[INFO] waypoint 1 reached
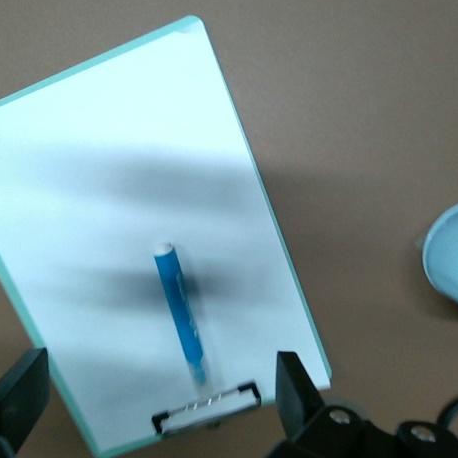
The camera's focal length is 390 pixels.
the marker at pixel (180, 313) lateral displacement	0.4 cm to the right
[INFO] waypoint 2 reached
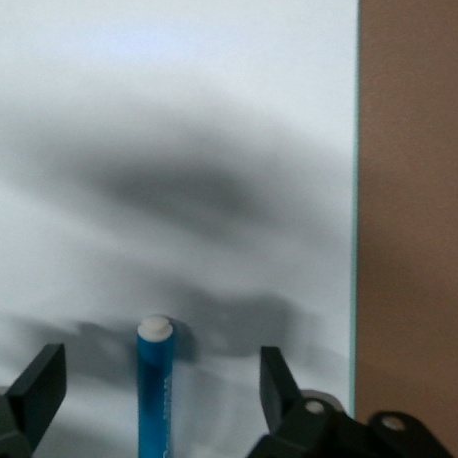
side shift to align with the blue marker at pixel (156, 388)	0.4 cm to the left
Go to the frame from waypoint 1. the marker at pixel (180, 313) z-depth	30.0 cm
